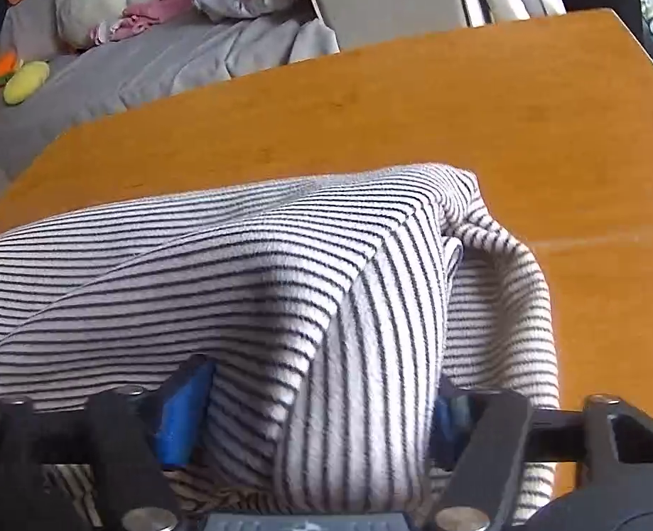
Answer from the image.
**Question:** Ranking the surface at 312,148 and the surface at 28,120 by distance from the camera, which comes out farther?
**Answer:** surface at 28,120

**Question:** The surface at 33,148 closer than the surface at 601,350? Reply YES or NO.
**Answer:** NO

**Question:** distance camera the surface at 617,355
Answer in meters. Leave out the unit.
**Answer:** 0.156

